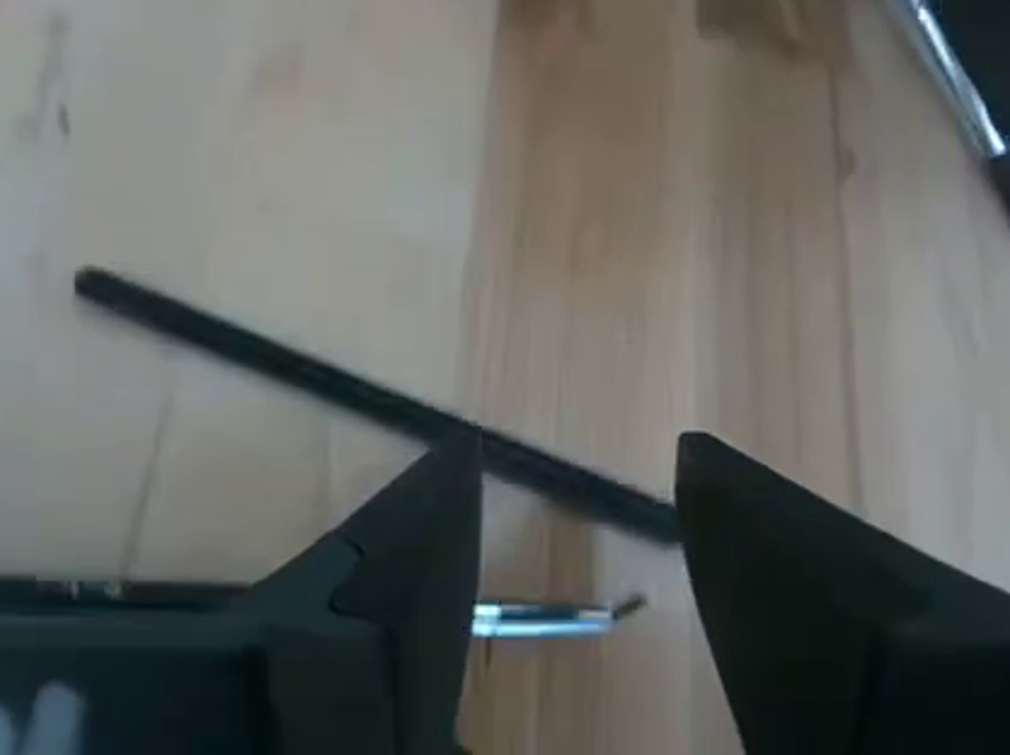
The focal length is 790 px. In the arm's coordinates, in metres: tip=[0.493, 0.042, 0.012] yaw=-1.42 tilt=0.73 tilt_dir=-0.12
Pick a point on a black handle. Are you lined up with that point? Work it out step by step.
Black handle: pixel (308, 381)
Spot straight below the gripper: (539, 475)
Gap right in the image ≈ -0.037 m
Gap up in the image ≈ 0.014 m
Image right, in the arm's axes = (cos(yaw), sin(yaw)) = (cos(-1.42), sin(-1.42)) = (0.150, -0.989)
Image up, in the arm's axes = (-sin(yaw), cos(yaw)) = (0.989, 0.150)
Move = gap right * image right + gap up * image up = -0.037 * (0.150, -0.989) + 0.014 * (0.989, 0.150) = (0.008, 0.039) m
Goal = tip + move = (0.493, 0.042) + (0.008, 0.039) = (0.501, 0.081) m
Distance to move = sqrt(0.008^2 + 0.039^2) = 0.040 m
Lined up (within 0.02 m)? 0.040 >= 0.02, so no
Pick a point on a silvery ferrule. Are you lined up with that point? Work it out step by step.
Silvery ferrule: pixel (536, 620)
Spot straight below the gripper: (539, 475)
Gap right in the image ≈ 0.000 m
Gap up in the image ≈ -0.022 m
Image right, in the arm's axes = (cos(yaw), sin(yaw)) = (cos(-1.42), sin(-1.42)) = (0.150, -0.989)
Image up, in the arm's axes = (-sin(yaw), cos(yaw)) = (0.989, 0.150)
Move = gap right * image right + gap up * image up = 0.000 * (0.150, -0.989) + (-0.022) * (0.989, 0.150) = (-0.022, -0.003) m
Goal = tip + move = (0.493, 0.042) + (-0.022, -0.003) = (0.471, 0.039) m
Distance to move = sqrt((-0.022)^2 + (-0.003)^2) = 0.022 m
Lined up (within 0.02 m)? 0.022 >= 0.02, so no
